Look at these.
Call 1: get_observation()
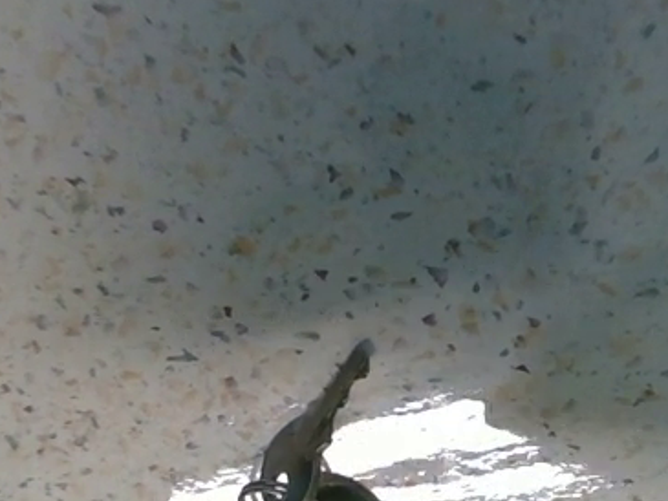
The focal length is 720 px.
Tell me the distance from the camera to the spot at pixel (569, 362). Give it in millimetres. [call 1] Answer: Looks like 106 mm.
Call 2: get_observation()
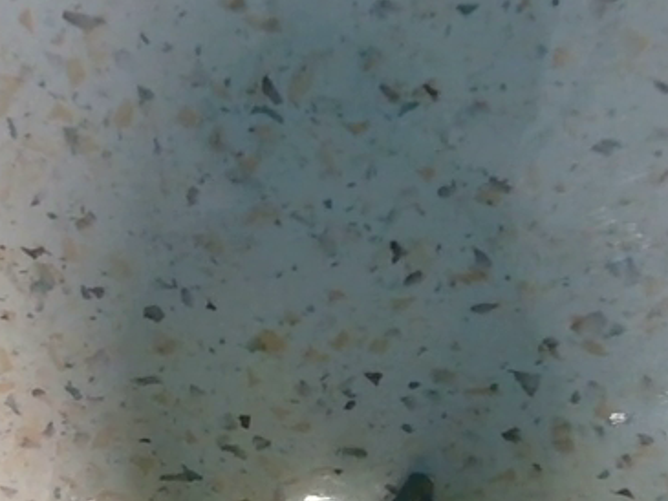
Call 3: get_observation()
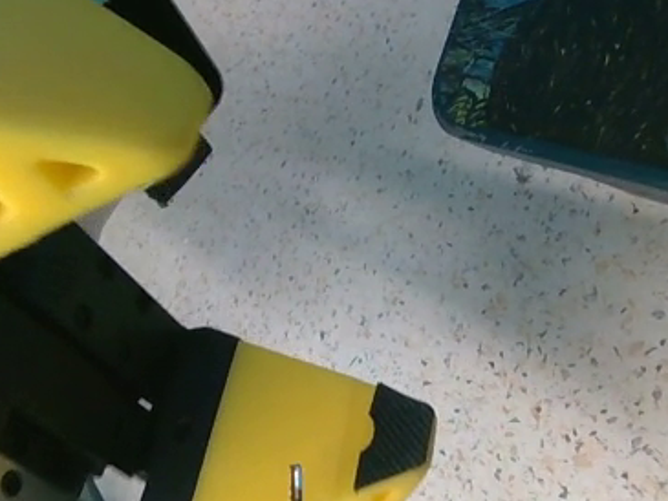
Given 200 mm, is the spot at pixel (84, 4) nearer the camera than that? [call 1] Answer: yes
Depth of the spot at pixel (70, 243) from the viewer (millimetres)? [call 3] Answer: Close to 162 mm.
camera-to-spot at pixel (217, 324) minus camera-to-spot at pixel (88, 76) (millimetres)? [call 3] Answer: By about 310 mm.
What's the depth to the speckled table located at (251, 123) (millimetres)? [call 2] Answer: The depth is 77 mm.
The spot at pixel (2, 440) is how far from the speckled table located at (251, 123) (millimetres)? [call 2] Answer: They're about 54 mm apart.
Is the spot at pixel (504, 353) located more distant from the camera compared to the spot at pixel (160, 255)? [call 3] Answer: no
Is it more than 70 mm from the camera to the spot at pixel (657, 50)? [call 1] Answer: yes
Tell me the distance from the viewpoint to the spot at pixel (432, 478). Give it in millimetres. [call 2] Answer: Roughly 87 mm from the viewpoint.
